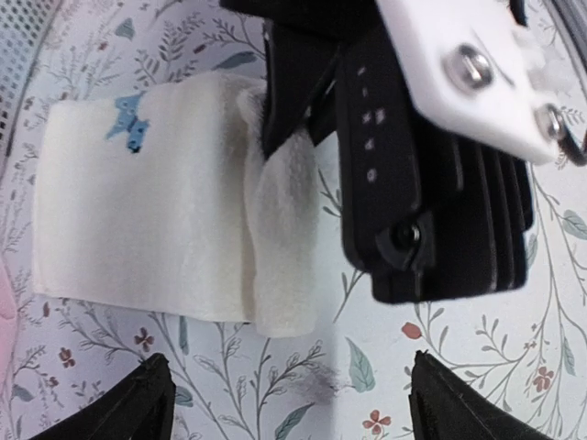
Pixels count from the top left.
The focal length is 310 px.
Input: In the wrist camera's image, what's the vertical gap between the towel at column 143, row 214 and the gripper's pointing direction? I need it in m.
Output: up: 0.017
Input: Should the TCP slide left or right to align with the towel at column 143, row 214?
Output: left
Input: Project the fingertip-to-towel at column 143, row 214 vector onto the approach axis: how long is it? I need it in m.
Output: 0.086
